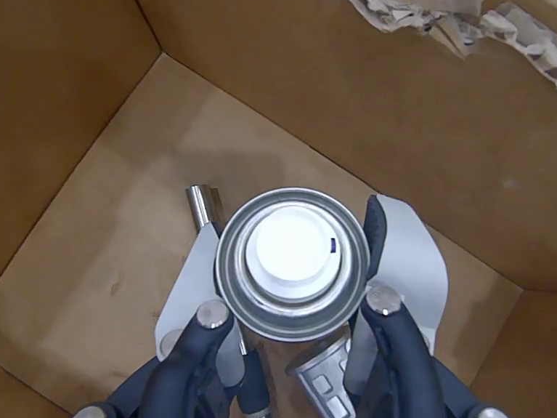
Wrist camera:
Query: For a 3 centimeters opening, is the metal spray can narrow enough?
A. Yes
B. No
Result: B
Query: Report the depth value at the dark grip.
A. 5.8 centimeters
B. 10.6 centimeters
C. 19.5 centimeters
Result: C
